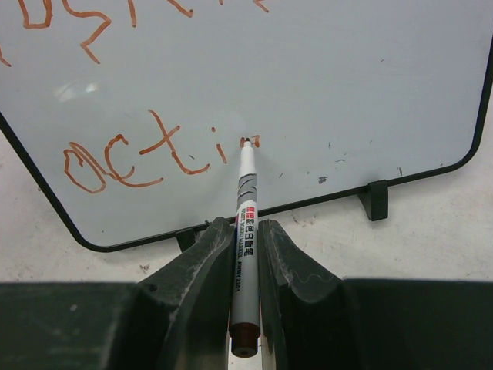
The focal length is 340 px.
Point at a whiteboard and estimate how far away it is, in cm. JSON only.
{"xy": [142, 81], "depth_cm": 18.8}
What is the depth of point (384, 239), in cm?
25.3
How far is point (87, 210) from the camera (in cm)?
23.2
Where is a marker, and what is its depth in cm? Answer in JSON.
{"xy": [244, 307], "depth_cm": 10.3}
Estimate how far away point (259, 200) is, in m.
0.239
